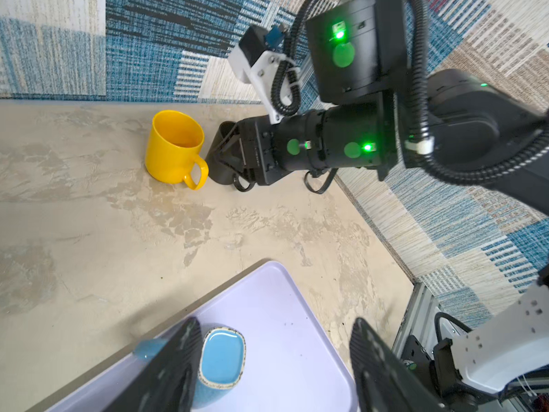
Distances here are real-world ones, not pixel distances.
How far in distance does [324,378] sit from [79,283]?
0.38 m

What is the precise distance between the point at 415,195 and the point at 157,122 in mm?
674

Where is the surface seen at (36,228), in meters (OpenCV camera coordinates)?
(-0.298, 0.027, 0.297)

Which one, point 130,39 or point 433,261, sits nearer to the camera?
point 130,39

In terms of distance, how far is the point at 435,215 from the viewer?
64.3 centimetres

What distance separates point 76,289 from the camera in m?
0.29

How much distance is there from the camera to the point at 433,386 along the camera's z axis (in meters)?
0.41

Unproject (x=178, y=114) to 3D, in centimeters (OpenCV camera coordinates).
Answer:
(-15.7, -14.1, 38.0)

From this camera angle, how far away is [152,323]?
1.013 ft

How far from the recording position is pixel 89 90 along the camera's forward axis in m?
0.43

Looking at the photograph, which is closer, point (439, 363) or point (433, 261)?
point (439, 363)

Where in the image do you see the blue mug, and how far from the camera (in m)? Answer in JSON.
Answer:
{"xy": [222, 356], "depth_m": 0.235}

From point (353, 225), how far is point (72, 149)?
0.64 metres

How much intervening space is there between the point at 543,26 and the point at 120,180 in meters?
0.84

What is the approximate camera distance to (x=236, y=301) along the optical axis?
14.79 inches

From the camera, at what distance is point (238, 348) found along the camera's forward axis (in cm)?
24.5

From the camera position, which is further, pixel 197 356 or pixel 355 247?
pixel 355 247

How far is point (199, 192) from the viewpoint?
17.67 inches
